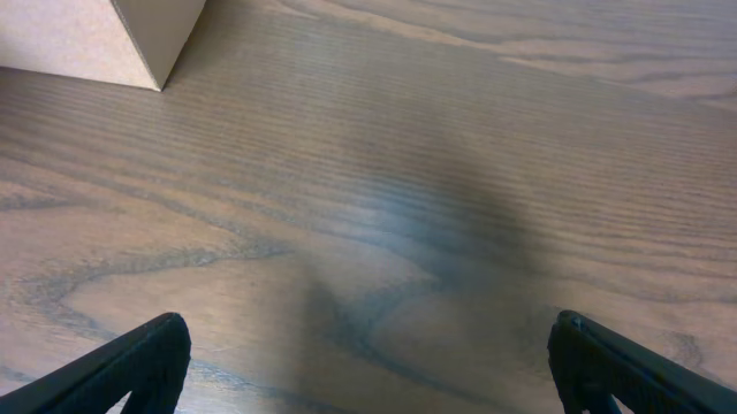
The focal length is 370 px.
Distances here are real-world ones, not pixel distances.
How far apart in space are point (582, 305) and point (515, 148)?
9.9 cm

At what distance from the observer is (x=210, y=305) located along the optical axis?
17.4 centimetres

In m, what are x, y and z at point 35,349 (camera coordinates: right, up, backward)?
(-0.142, -0.062, -0.159)

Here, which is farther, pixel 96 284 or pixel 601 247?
pixel 601 247

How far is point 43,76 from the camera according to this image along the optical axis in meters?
0.225

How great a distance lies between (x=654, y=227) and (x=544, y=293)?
89 mm

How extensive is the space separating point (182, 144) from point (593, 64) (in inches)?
11.66

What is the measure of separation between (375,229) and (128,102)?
0.546 ft

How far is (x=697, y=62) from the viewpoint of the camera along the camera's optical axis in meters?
0.297

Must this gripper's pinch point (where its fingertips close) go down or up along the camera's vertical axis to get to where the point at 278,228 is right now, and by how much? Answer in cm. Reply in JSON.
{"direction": "up", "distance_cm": 2.3}

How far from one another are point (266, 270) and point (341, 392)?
0.066 m

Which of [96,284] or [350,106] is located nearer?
[96,284]

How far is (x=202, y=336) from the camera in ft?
0.551

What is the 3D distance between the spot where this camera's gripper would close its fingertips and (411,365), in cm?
8.9

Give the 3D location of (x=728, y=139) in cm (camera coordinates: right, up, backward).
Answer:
(25.5, 4.6, -26.0)

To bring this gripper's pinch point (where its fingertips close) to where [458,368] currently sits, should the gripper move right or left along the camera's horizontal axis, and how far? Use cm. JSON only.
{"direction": "right", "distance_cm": 4.4}

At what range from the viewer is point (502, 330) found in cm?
18.3

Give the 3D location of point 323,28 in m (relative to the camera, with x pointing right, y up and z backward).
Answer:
(-0.030, 0.129, -0.270)

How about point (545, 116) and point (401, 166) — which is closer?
point (401, 166)

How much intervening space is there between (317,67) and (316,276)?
14.4cm

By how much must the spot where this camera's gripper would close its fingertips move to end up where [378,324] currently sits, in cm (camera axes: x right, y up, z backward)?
(0.7, -2.2, -8.3)

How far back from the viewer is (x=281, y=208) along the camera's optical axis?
7.89 inches

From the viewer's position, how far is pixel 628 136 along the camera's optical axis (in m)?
0.252

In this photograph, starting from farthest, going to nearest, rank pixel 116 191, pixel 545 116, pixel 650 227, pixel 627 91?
pixel 627 91
pixel 545 116
pixel 650 227
pixel 116 191

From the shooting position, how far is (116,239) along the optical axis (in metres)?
0.184

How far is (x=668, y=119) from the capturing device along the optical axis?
0.865 feet

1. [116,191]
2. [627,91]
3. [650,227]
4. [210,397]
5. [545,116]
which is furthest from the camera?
[627,91]
